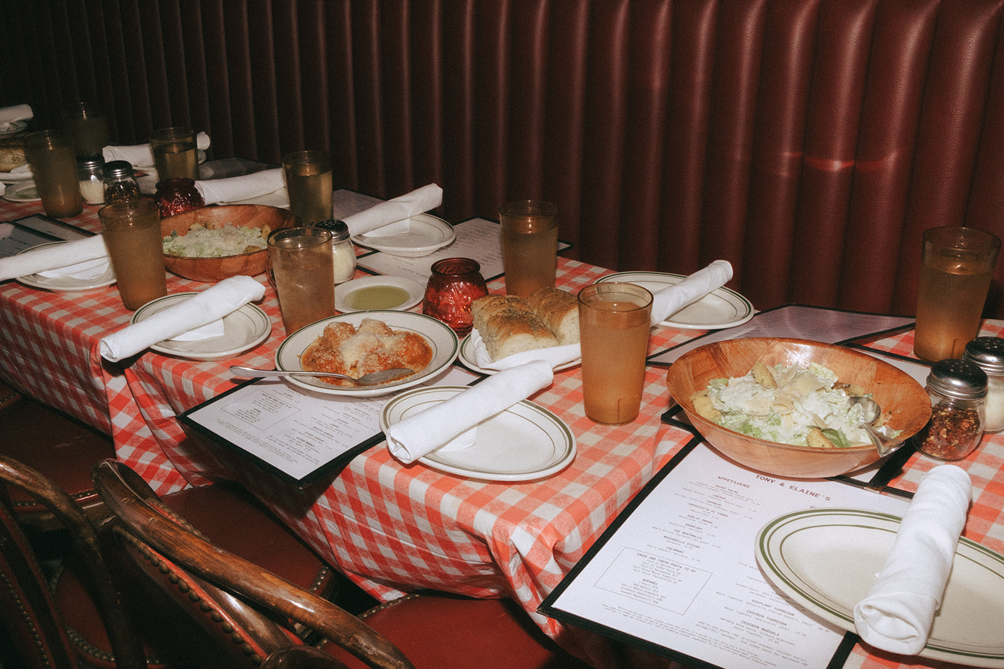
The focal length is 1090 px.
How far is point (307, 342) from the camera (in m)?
1.458
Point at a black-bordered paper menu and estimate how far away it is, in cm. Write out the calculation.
Location: (299, 423)
Endpoints: (187, 426), (479, 375)
Apparent size = √((479 − 187)² + (426 − 375)²) = 296 px
Actual size ≈ 34.9 cm
Depth = focal length × actual size / apparent size = 1090 × 34.9 / 296 = 128.5 cm
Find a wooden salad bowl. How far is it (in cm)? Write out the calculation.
Location: (798, 353)
Endpoints: (667, 385), (929, 413)
Apparent size = √((929 − 667)² + (413 − 385)²) = 263 px
Actual size ≈ 29.7 cm
Depth = focal length × actual size / apparent size = 1090 × 29.7 / 263 = 123.1 cm
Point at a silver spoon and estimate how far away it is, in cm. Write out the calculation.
Location: (356, 381)
Endpoints: (230, 371), (413, 373)
Apparent size = √((413 − 230)² + (373 − 371)²) = 183 px
Actual size ≈ 22.6 cm
Depth = focal length × actual size / apparent size = 1090 × 22.6 / 183 = 134.6 cm
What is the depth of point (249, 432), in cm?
126.8
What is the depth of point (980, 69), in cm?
176.7
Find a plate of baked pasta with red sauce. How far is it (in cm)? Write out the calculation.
Location: (368, 350)
Endpoints: (275, 358), (458, 342)
Apparent size = √((458 − 275)² + (358 − 342)²) = 184 px
Actual size ≈ 23.9 cm
Depth = focal length × actual size / apparent size = 1090 × 23.9 / 184 = 141.6 cm
